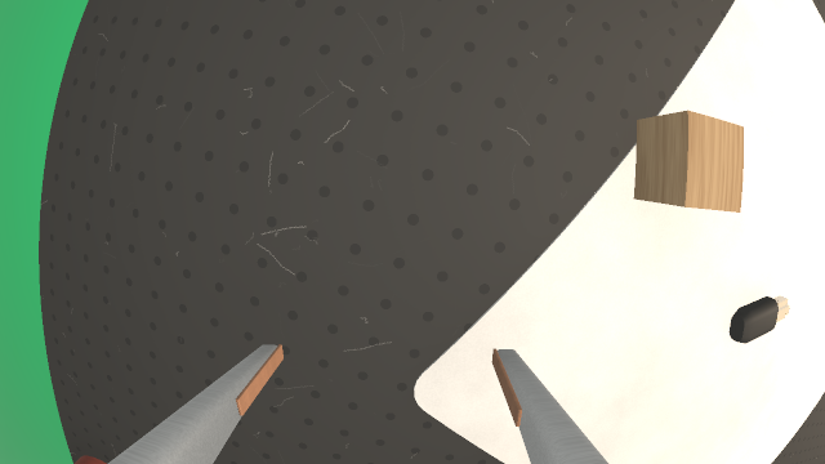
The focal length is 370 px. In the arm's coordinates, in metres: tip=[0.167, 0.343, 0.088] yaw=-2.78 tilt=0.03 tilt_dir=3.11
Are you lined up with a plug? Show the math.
Plug: pixel (757, 319)
Spot straight below the gripper: (387, 336)
Offset right in the image ≈ 0.176 m
Offset up in the image ≈ -0.003 m
Image right, in the arm's axes = (cos(yaw), sin(yaw)) = (cos(-2.78), sin(-2.78)) = (-0.935, -0.354)
Image up, in the arm's axes = (-sin(yaw), cos(yaw)) = (0.354, -0.935)
Move = offset right × image right + offset up × image up = 0.176 × (-0.935, -0.354) + (-0.003) × (0.354, -0.935) = (-0.166, -0.059) m
New position = tip + move = (0.167, 0.343) + (-0.166, -0.059) = (0.001, 0.284) m
Distance to move = √((-0.166)² + (-0.059)²) = 0.176 m
Lined up (within 0.02 m)? 0.176 ≥ 0.02, so no
